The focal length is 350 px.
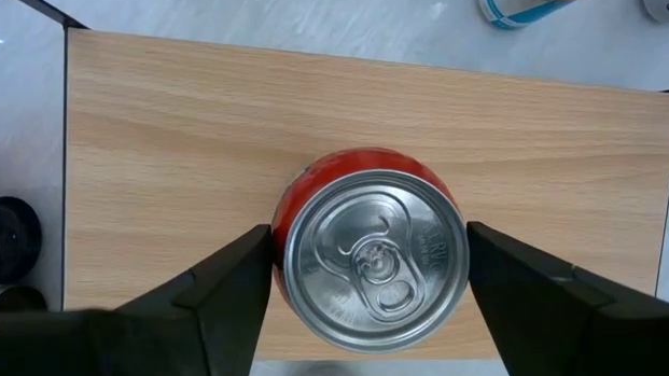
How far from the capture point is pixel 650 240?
0.26 metres

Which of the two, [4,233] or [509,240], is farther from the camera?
[4,233]

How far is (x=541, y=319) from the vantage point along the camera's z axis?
0.07 m

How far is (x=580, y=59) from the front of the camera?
0.28 meters

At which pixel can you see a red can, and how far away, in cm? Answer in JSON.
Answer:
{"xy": [374, 256], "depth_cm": 10.2}

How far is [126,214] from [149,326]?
18.8 centimetres

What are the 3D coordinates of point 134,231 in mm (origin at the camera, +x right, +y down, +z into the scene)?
(-121, 26, 209)

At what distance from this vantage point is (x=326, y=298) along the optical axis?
0.10 meters

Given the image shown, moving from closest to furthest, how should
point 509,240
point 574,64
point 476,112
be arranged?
point 509,240, point 476,112, point 574,64

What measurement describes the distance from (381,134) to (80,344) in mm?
201

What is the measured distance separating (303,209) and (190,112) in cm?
14.4

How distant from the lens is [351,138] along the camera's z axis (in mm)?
221

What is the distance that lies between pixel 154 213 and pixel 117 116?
6.1 centimetres

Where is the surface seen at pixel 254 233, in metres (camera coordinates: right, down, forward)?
(-0.022, 0.013, 0.097)

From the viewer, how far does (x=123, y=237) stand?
8.21 inches

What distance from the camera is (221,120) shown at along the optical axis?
0.691 ft

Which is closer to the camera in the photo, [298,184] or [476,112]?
[298,184]

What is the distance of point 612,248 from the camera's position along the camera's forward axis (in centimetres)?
25.6
